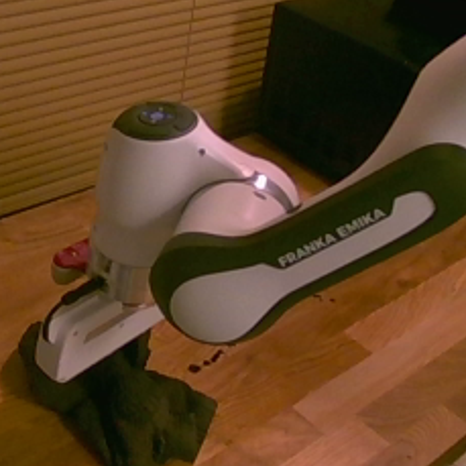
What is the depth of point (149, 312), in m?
0.805
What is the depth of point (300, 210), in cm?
57.6
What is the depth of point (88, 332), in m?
0.747
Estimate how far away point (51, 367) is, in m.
0.750
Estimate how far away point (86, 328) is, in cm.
73.4
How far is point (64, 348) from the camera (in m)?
0.730
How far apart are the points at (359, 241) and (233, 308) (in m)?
0.104
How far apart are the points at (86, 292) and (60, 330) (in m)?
0.042
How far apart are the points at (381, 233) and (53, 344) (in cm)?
32.4
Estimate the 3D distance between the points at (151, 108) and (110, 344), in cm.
24.0
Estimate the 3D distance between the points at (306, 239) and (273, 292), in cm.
5.0
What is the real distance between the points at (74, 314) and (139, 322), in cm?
9.5
